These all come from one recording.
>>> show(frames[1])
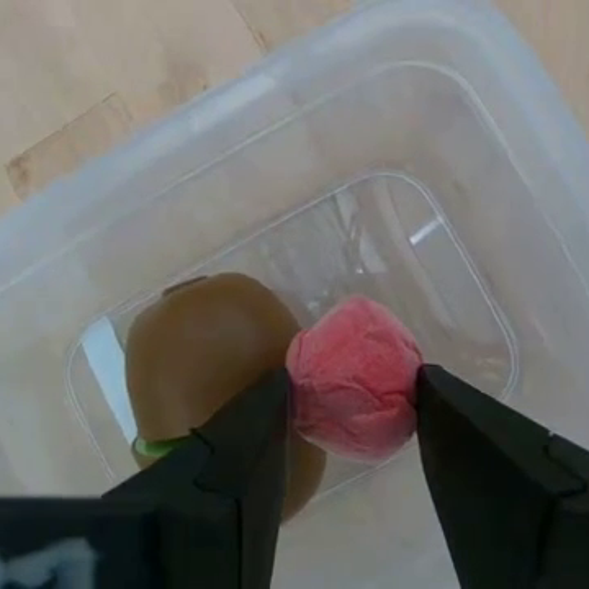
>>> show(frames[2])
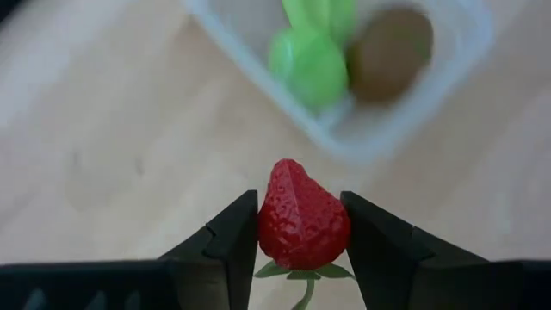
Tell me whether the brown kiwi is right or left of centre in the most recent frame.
right
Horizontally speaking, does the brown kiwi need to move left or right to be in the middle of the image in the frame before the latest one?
right
